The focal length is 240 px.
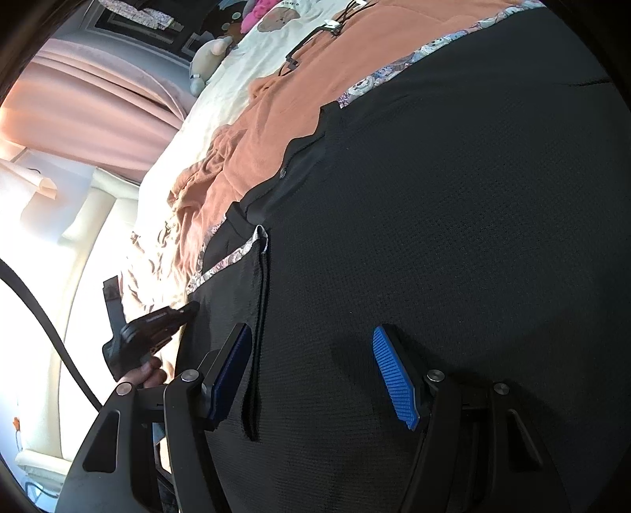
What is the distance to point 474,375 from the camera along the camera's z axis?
0.250ft

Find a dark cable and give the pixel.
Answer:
(55,338)

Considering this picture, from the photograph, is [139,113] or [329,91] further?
[139,113]

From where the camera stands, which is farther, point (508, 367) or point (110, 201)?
point (110, 201)

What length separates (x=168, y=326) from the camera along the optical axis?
250 mm

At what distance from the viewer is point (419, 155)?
12.3cm

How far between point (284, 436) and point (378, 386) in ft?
0.238

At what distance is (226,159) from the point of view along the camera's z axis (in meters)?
0.348

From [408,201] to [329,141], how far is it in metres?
0.100

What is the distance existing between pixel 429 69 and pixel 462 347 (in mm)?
186

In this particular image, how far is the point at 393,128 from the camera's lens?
14.2cm

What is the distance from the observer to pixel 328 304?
0.463 ft

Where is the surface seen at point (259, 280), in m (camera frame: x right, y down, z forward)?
(-0.043, 0.013, 0.194)

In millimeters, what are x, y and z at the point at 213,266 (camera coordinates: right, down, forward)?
(-120, 3, 282)

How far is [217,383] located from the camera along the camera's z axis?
0.070 metres

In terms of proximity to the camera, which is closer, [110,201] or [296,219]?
[296,219]

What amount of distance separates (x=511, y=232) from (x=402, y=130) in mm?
95

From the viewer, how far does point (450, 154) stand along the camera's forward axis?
0.355 feet
